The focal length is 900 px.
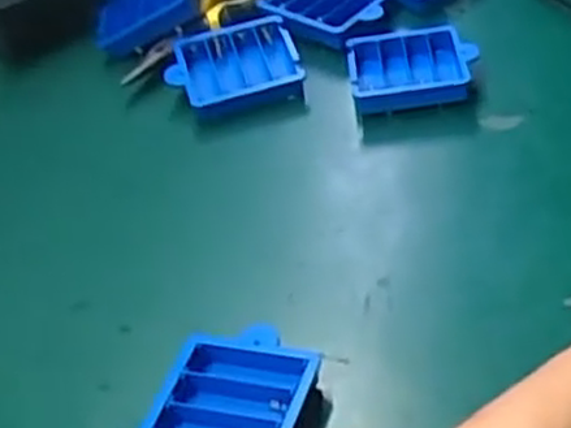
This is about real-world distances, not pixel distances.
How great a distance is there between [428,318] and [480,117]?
0.147 meters

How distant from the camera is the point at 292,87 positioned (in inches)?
21.92

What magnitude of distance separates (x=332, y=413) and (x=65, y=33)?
1.154ft

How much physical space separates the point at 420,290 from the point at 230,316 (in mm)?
94

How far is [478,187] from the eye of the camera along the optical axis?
48.1cm

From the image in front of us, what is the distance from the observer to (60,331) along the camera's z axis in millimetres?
476

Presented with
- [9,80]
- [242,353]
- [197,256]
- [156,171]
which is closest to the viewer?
[242,353]

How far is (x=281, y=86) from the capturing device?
552 mm

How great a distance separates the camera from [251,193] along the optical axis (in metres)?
0.519

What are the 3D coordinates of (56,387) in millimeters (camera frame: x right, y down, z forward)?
(-103, 80, 451)

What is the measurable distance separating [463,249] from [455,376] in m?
0.073

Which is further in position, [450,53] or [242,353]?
[450,53]

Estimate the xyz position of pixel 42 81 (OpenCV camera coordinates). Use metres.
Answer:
(-0.154, -0.087, 0.621)

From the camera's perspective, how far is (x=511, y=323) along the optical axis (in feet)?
1.376

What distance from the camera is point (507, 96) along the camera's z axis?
1.732 feet

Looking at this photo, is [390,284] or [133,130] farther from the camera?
[133,130]

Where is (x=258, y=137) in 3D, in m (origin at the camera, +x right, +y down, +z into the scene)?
(-0.015, -0.047, 0.556)

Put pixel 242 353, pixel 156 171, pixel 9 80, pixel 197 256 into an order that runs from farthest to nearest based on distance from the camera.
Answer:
1. pixel 9 80
2. pixel 156 171
3. pixel 197 256
4. pixel 242 353

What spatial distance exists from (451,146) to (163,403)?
21.4 cm

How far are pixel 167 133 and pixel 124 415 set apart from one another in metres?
0.194

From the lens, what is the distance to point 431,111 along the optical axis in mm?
530

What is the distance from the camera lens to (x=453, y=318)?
0.427 meters

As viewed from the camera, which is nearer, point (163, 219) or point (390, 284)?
point (390, 284)
